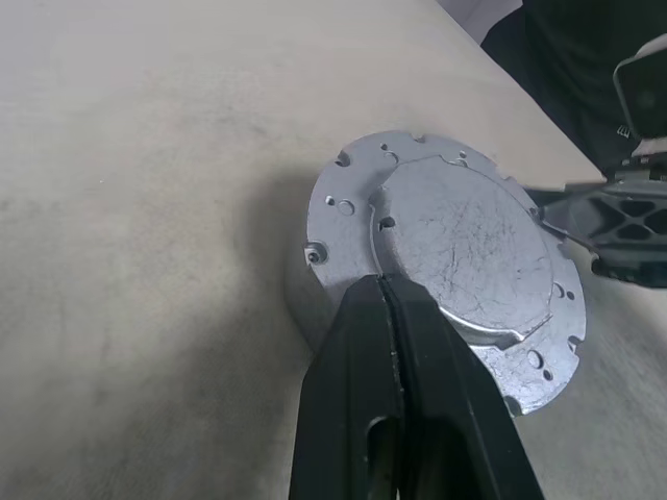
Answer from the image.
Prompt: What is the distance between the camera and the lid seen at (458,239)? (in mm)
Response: 117 mm

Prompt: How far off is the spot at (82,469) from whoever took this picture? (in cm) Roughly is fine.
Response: 8 cm

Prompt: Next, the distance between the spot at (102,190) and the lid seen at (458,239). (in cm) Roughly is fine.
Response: 10 cm

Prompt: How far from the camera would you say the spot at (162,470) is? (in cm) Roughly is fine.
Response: 9 cm

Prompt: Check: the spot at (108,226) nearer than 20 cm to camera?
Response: Yes

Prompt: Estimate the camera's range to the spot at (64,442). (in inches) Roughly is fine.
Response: 3 in

